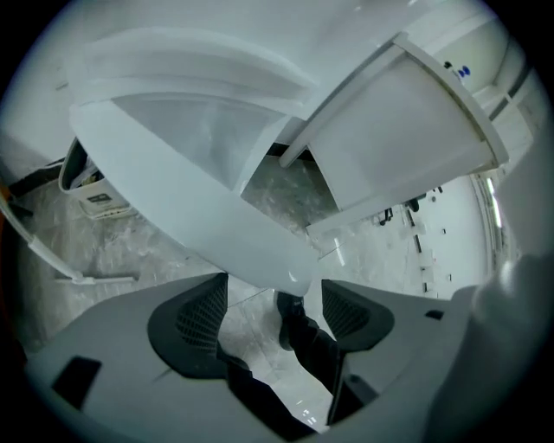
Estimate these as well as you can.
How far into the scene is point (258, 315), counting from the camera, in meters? Roughly 0.398 meters.
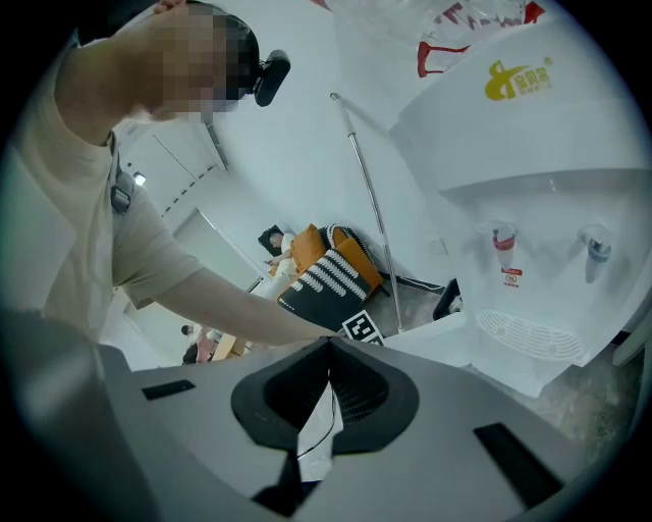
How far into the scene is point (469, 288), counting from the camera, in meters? Roughly 0.227 meters.
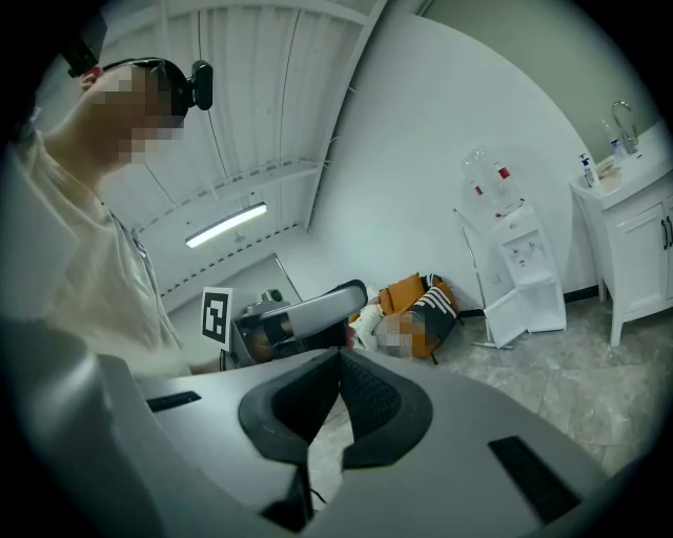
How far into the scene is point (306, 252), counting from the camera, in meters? Roughly 3.810 meters.
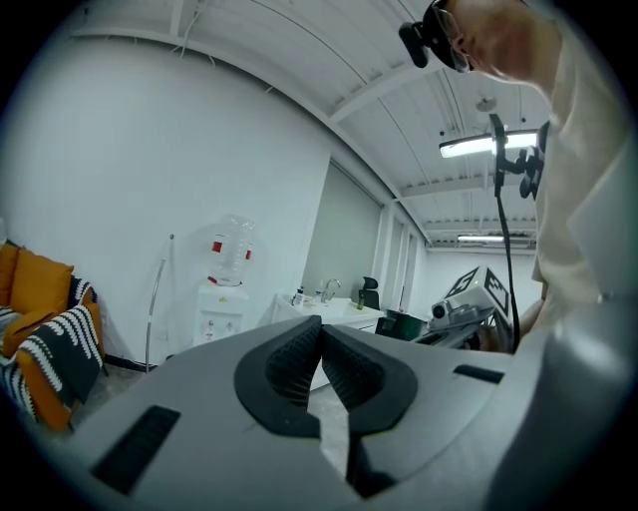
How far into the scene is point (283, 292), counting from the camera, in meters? Roughly 1.323 meters.
